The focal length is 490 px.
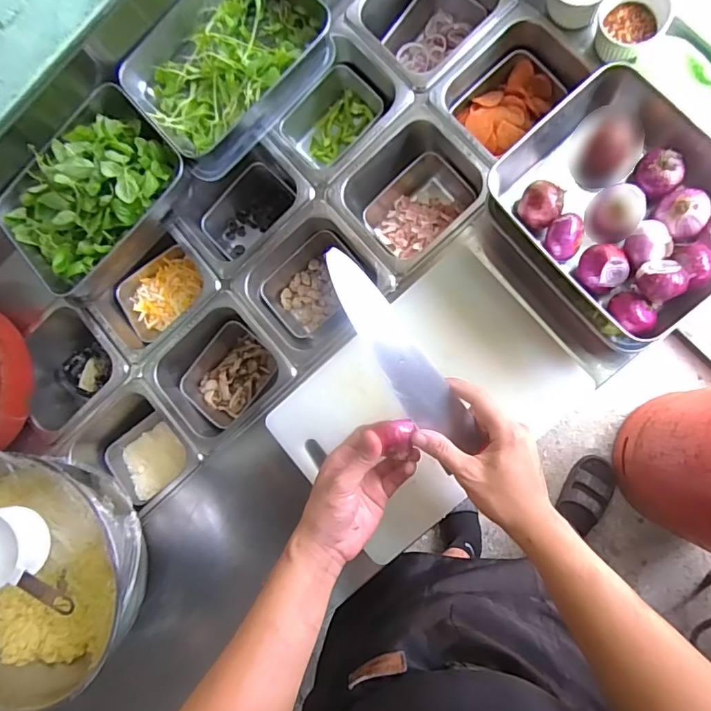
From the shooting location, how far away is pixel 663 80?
23.33 inches

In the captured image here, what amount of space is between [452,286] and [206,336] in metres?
0.36

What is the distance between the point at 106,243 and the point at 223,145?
210 mm

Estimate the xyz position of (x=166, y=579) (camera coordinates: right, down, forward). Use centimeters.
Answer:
(-26.0, 31.1, 65.8)

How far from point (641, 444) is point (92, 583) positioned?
43.66 inches

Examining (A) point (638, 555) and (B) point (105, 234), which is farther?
(A) point (638, 555)

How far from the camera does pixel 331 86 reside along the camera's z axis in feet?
2.54

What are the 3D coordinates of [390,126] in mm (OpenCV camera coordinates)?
(49, -298, 668)

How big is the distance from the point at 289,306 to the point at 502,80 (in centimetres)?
43.9

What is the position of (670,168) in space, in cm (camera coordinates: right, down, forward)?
(32.9, -19.2, 50.9)

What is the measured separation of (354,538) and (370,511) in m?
0.03

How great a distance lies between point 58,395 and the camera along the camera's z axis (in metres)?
0.84

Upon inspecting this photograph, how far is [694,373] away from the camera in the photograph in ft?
4.06

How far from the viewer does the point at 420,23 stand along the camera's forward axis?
0.77 m

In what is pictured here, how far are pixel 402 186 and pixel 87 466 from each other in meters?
0.61

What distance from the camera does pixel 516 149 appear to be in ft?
1.78

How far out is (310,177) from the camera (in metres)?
0.69

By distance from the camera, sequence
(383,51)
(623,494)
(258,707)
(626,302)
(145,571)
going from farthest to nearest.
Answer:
(623,494) > (383,51) > (145,571) > (626,302) > (258,707)

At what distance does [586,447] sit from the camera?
129.4 centimetres

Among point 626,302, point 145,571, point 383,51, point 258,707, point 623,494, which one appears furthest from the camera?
point 623,494

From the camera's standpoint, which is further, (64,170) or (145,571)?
(64,170)

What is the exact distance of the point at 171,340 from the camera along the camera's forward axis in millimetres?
696

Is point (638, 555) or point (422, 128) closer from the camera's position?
point (422, 128)
